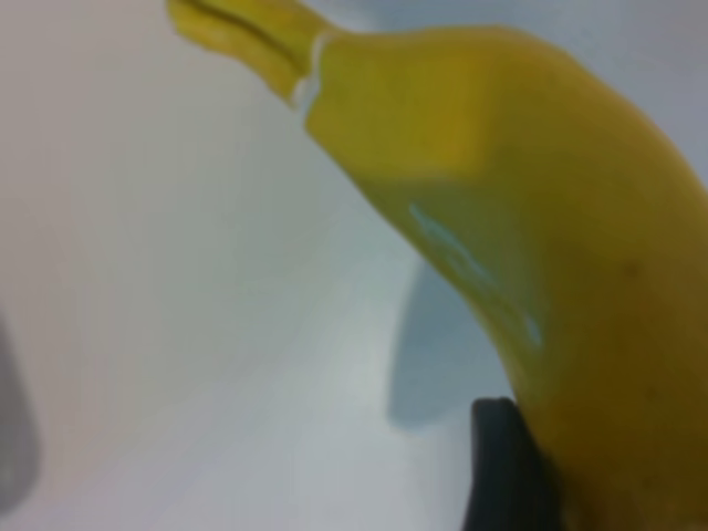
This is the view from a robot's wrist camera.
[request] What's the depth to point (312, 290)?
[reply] 8.8 in
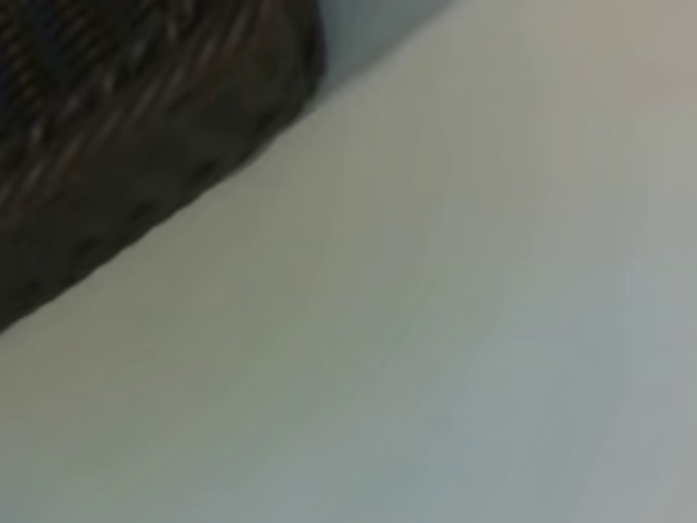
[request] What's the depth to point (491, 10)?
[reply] 14.2 in
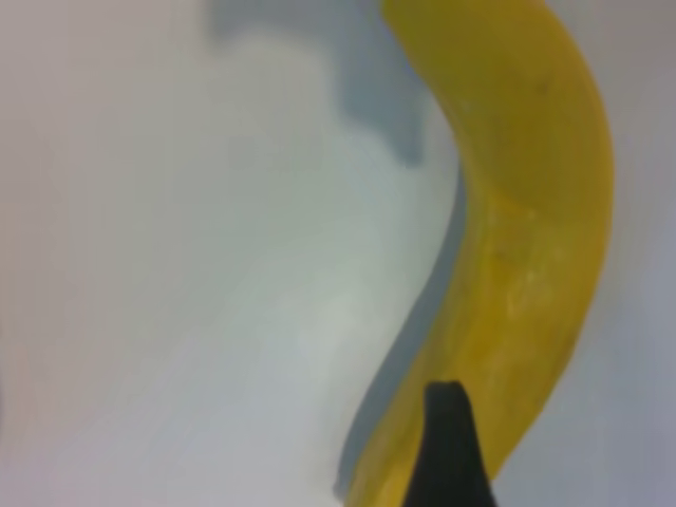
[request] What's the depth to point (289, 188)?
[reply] 7.7 in
